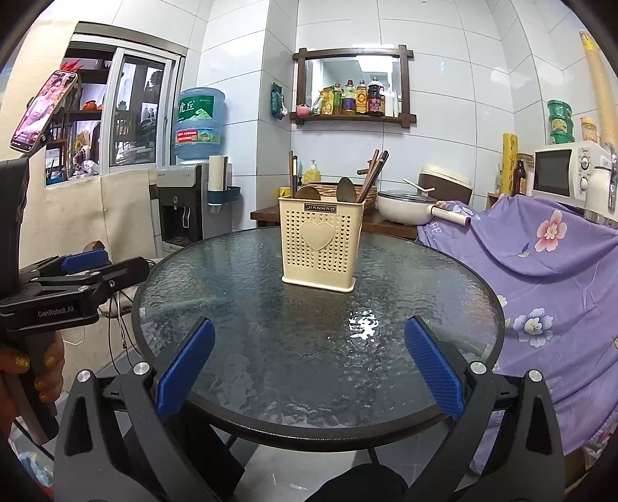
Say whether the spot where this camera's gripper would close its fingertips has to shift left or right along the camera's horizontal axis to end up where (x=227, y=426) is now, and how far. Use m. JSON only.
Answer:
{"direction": "left", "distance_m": 0.075}

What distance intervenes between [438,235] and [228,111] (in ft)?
4.055

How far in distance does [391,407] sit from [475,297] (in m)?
0.328

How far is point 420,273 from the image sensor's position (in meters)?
0.502

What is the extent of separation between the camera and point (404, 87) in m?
1.091

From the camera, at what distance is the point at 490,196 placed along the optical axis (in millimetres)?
1086

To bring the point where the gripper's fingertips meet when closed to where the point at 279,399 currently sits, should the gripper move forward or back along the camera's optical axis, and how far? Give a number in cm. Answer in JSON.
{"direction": "forward", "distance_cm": 7.1}

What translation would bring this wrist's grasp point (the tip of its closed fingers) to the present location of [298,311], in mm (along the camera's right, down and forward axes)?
(-16, 59, 227)

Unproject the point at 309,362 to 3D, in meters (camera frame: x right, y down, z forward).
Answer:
(0.001, 0.132, 0.253)

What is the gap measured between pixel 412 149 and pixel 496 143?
23.05 inches

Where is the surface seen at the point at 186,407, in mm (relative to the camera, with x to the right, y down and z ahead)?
(-121, 157, 173)

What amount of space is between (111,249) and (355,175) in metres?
1.429

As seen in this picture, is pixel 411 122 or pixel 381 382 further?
pixel 411 122

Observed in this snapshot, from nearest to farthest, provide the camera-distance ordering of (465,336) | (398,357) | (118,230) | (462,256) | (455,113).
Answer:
(398,357), (465,336), (462,256), (118,230), (455,113)

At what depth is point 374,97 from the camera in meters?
1.105

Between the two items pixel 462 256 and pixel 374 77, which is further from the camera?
pixel 374 77

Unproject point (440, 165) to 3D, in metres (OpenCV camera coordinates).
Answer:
(0.783, -0.497, 1.192)

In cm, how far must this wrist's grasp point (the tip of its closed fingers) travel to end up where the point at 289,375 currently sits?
14.6

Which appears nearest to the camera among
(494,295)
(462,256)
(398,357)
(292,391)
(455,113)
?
(292,391)

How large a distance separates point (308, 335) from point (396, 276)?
272 millimetres

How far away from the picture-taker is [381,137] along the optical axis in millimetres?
1271

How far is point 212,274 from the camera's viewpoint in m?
0.463

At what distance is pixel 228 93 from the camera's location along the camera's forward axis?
3.541 ft

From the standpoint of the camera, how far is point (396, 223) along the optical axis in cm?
100.7

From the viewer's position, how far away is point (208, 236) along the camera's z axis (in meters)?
1.135

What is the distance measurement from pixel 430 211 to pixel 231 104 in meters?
1.155
